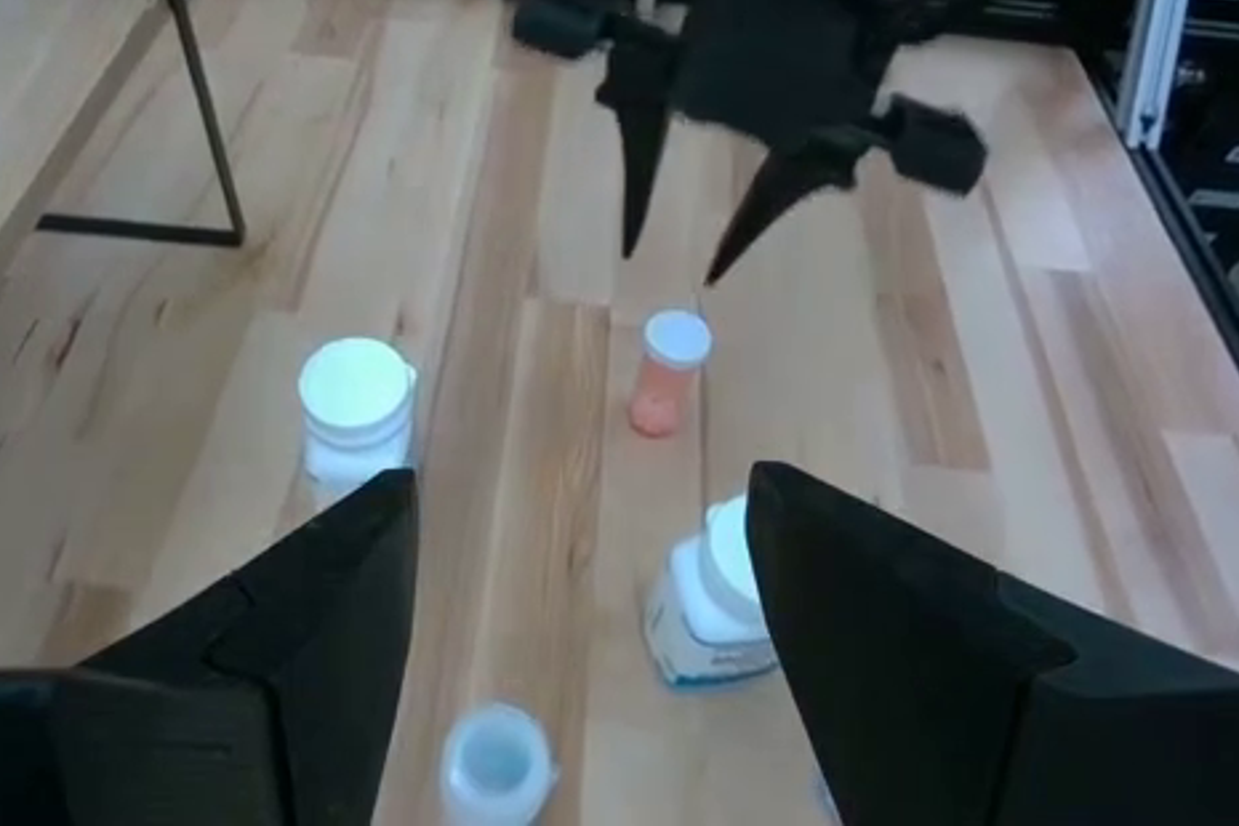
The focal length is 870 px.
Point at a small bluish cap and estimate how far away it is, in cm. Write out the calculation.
Pixel: (494, 755)
Opposite edges: (443, 764), (552, 764)
Apparent size = 552 - 443 = 109 px
Actual size ≈ 3.2 cm
Depth = focal length × actual size / apparent size = 870 × 3.2 / 109 = 25.5 cm
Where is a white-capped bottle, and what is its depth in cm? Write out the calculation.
Pixel: (353, 390)
Opposite edges: (302, 422), (411, 414)
Apparent size = √((411 - 302)² + (422 - 414)²) = 109 px
Actual size ≈ 3.7 cm
Depth = focal length × actual size / apparent size = 870 × 3.7 / 109 = 29.5 cm
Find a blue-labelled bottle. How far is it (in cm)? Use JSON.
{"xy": [723, 592], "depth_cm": 26.7}
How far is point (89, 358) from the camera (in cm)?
40.2
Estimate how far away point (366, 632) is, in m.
0.080
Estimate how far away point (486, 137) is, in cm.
51.6
